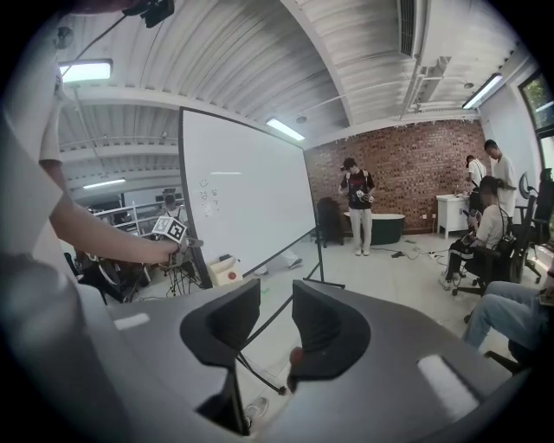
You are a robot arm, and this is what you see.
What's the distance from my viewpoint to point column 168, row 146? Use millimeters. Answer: Point column 168, row 146 sits about 2038 millimeters away.
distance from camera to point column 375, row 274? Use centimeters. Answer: Roughly 142.6 centimeters.
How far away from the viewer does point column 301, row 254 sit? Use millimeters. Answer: Around 2572 millimeters.
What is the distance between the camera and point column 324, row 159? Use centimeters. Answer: Approximately 291.8 centimeters.
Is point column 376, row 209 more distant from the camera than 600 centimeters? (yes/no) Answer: No.
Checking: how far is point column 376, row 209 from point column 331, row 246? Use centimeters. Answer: They're about 128.7 centimeters apart.
